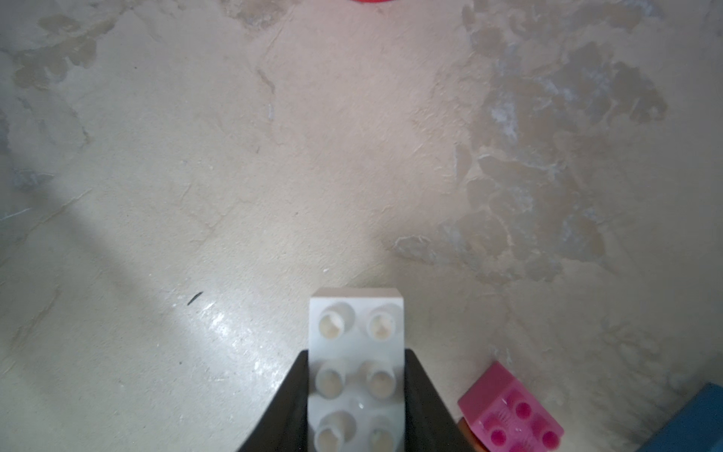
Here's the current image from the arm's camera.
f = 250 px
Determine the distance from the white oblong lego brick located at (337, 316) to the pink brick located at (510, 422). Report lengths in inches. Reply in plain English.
Roughly 4.2 inches in a straight line.
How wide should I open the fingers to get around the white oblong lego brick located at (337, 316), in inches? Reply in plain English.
roughly 0.5 inches
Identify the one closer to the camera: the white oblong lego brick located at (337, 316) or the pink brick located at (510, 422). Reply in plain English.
It looks like the white oblong lego brick is nearer.
